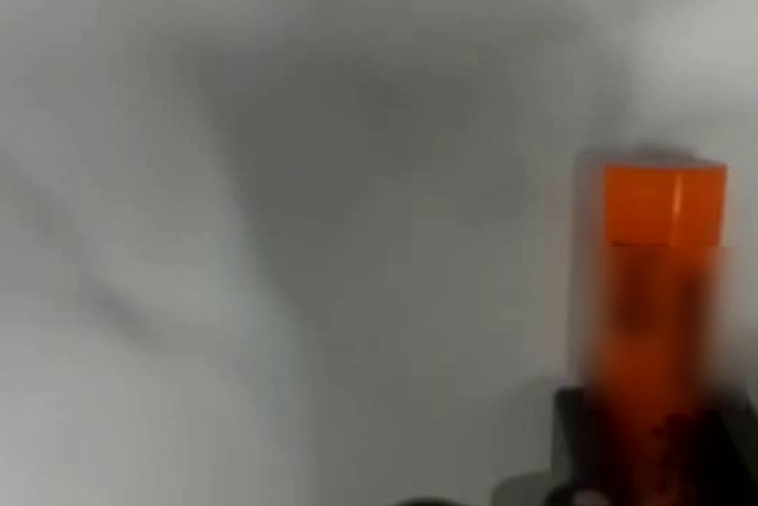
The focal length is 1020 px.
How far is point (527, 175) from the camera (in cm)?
16.2
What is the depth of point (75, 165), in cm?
16.2
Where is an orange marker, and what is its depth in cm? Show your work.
Pixel: (661, 194)
Edges: (594, 361), (707, 368)
Apparent size = sqrt((707 - 594)^2 + (368 - 361)^2) = 113 px
Physical size: about 1.7 cm
Depth = focal length * physical size / apparent size = 1020 * 1.7 / 113 = 15.3 cm
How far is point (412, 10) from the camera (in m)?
0.155
